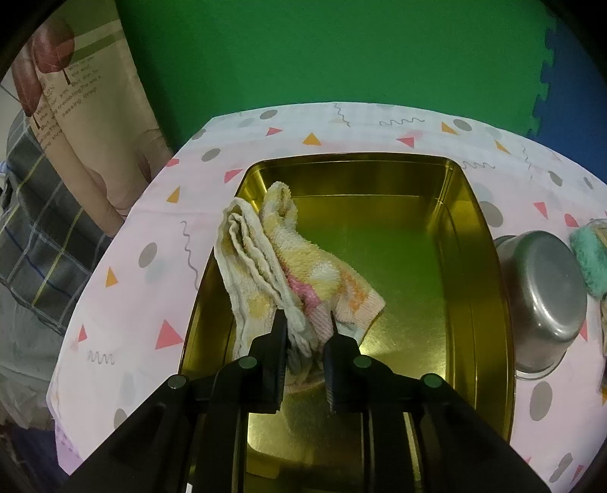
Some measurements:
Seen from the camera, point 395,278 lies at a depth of 15.9 centimetres.
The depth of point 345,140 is 26.0 centimetres.
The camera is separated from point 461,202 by 14.3 centimetres.
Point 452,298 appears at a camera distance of 14.1 centimetres.
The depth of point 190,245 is 21.5 centimetres.
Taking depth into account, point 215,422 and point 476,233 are 16.8 centimetres apart.
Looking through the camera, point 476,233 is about 12.2 centimetres away.
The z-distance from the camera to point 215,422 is 4.7 centimetres.
